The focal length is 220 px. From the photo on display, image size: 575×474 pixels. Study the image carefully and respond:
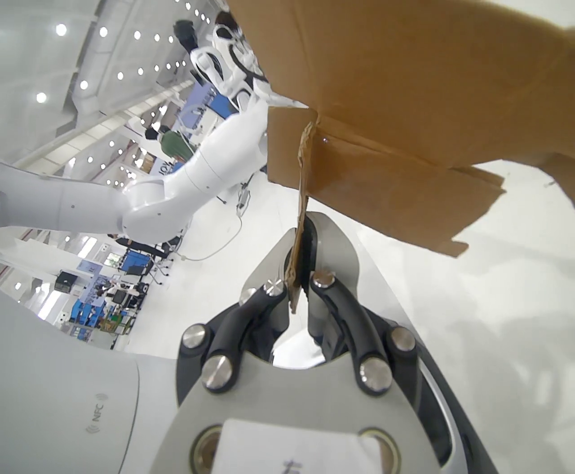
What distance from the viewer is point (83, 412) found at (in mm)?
186

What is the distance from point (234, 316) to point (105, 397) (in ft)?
0.91

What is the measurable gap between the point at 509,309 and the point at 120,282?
5.25 meters

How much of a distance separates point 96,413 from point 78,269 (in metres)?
5.54

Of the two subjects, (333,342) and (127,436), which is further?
(127,436)

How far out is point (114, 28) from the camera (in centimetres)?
383.7

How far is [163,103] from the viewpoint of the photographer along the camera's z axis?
224.30 inches

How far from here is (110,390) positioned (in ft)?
0.72

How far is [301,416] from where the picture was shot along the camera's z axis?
0.164 ft

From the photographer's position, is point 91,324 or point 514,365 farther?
point 91,324

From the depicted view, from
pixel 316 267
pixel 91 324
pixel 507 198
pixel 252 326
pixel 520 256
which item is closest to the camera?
pixel 252 326

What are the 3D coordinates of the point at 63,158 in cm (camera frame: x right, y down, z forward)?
(-479.6, -143.2, 407.3)

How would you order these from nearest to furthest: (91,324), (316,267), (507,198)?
(316,267), (507,198), (91,324)

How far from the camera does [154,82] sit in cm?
558.2

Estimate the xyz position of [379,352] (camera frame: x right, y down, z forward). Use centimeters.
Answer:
(2.5, 3.6, 6.2)

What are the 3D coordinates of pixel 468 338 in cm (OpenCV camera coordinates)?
(17.2, 11.0, 20.9)

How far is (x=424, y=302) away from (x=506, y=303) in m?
0.07

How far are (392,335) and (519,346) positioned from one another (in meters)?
0.21

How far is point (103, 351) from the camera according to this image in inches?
10.44

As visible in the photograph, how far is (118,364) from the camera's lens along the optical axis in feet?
0.85

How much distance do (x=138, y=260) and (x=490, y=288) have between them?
16.652 feet

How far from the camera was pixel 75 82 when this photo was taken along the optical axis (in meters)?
3.88

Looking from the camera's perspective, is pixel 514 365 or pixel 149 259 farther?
pixel 149 259
